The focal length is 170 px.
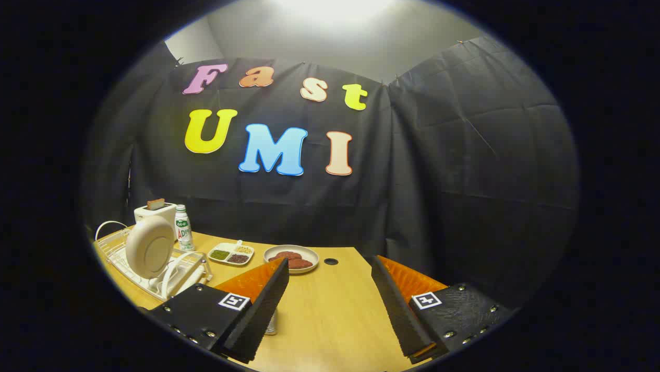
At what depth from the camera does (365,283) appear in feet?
1.377

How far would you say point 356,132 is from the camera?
3.433 feet

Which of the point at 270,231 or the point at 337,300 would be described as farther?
the point at 270,231

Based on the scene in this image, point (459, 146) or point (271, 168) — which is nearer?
point (459, 146)

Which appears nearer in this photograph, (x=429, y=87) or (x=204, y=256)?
(x=204, y=256)

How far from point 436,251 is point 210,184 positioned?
4.118 ft

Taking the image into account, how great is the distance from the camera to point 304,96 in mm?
968

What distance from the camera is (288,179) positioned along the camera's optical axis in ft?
2.958

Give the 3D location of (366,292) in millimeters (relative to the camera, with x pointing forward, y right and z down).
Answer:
(372, 99, 332)

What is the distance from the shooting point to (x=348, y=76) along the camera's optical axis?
1089 mm

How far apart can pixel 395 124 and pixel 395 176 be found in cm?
43.8

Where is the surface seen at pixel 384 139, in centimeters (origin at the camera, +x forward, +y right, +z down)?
(105.5, 36.0, -35.8)

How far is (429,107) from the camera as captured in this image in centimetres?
78.2

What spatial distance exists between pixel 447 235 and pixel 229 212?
1.112 metres

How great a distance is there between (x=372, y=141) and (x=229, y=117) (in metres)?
0.924

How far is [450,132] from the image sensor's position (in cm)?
66.8

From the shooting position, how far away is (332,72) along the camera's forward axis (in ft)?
3.445
